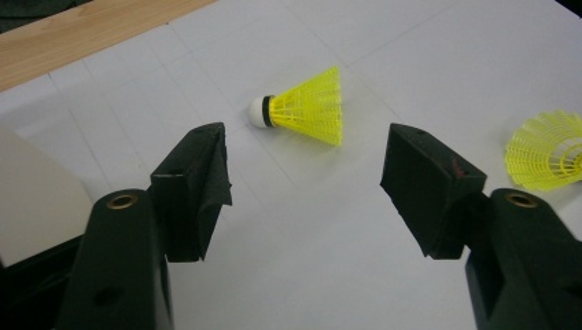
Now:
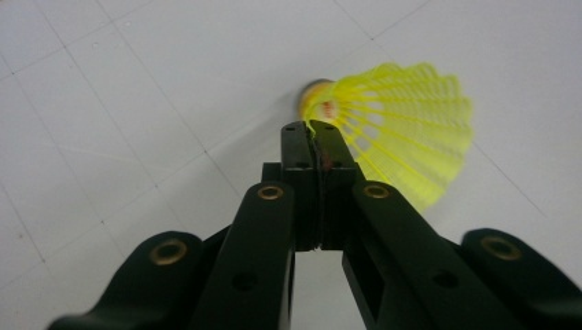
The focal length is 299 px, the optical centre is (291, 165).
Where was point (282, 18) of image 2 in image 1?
[292, 53]
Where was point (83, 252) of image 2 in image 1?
hidden
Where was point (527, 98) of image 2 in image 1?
[440, 102]
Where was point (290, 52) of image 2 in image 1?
[296, 72]
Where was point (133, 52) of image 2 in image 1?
[203, 69]
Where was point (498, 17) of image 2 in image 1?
[425, 56]
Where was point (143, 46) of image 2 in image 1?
[209, 66]
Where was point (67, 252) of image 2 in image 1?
hidden
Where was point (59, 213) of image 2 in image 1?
[161, 155]
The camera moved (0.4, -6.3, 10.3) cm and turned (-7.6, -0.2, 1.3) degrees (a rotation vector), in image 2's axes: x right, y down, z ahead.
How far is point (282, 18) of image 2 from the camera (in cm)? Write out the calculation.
Same point in image 1: (292, 53)
Lens distortion: small
Corrected for the turn = (292, 53) rotated by (7.6, 0.2, -1.3) degrees = (290, 5)
Parallax in y = 5 − 18 = -13 px
Pixels from centre = 5 − 165 = -160 px
Depth = (focal length × move down − pixels from centre × move ahead) ÷ parallax = (299 × (-6.3) − (-160) × 10.3) ÷ (-13) = (-1883.7 − (-1648)) ÷ (-13) = -235.7 ÷ (-13) = 18.1 cm
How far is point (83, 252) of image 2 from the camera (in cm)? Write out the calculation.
Same point in image 1: hidden, so can't triangulate
Depth ≈ 14.1 cm
